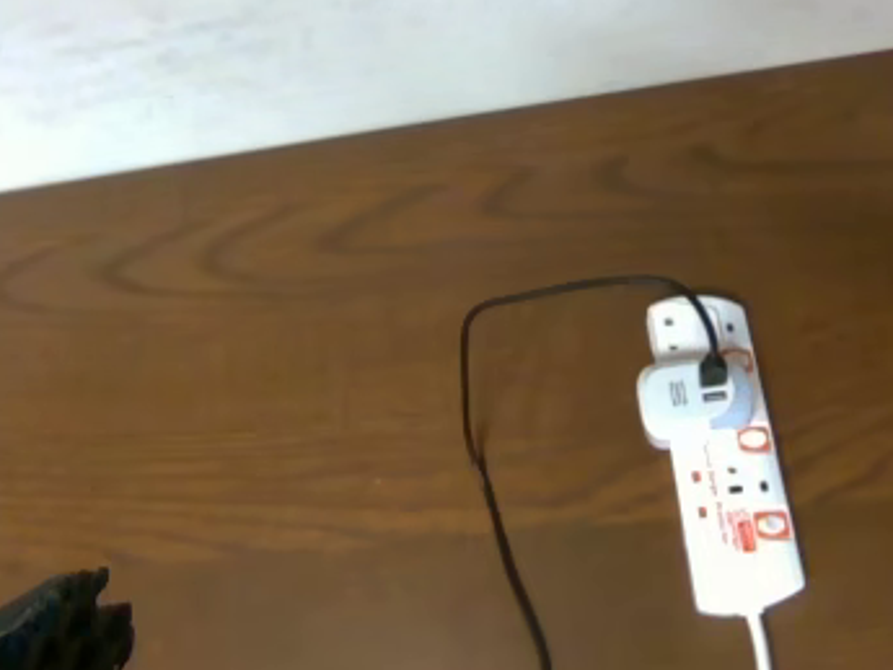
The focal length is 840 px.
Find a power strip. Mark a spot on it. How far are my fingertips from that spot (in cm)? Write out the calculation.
Where the fingertips would meet: pixel (495, 619), depth ~ 9.5 cm
Power strip: pixel (726, 453), depth ~ 52.9 cm
Ahead = object depth - fingertip depth = 52.9 - 9.5 = 43.4 cm
Right of the fingertips ~ 14.5 cm
Down from the fingertips ~ 5.5 cm
Straight-line distance = sqrt(ahead**2 + right**2 + down**2) = sqrt(43.4**2 + 14.5**2 + 5.5**2) = 46.1 cm
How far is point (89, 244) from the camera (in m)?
0.739
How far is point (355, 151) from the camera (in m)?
0.727
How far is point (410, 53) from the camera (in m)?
0.647
